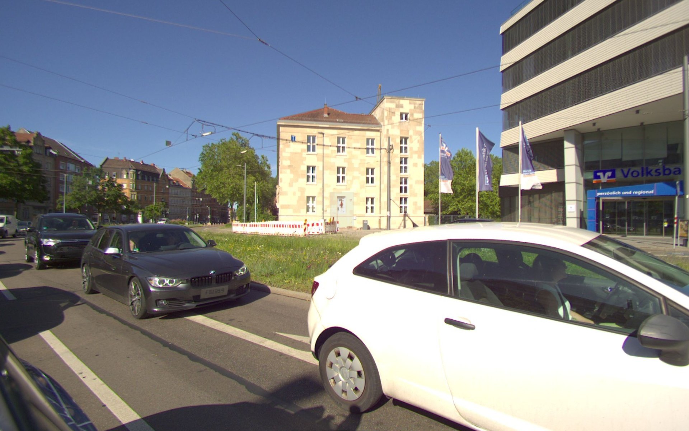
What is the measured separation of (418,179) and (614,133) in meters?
19.1

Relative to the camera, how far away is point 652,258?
6.11 ft

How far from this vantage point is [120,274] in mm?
5713

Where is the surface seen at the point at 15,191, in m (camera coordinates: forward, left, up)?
(44.31, 40.07, 2.75)

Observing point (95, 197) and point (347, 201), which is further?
point (95, 197)

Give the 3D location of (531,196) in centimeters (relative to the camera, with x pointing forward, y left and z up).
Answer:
(3513, -1885, 172)

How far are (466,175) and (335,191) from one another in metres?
38.9

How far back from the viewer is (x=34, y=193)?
1833 inches

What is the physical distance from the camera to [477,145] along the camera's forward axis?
2306 centimetres

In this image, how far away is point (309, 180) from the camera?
42.4 meters

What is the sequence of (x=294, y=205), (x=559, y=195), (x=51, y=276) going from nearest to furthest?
(x=51, y=276) → (x=559, y=195) → (x=294, y=205)

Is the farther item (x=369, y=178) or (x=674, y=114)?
(x=369, y=178)

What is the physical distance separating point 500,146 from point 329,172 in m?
18.6

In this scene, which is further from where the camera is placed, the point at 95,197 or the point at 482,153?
the point at 95,197

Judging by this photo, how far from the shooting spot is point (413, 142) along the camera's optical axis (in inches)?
1689

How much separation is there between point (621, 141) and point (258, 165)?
183 ft

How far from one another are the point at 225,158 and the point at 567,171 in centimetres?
5819

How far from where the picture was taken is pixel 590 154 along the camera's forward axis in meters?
29.3

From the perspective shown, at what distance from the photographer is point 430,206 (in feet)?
250

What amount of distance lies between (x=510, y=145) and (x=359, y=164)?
16.6m

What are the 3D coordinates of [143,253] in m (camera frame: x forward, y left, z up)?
(6.89, 3.76, -0.73)

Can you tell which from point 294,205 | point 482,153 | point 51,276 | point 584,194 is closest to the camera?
point 51,276

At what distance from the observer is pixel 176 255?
6.00 m
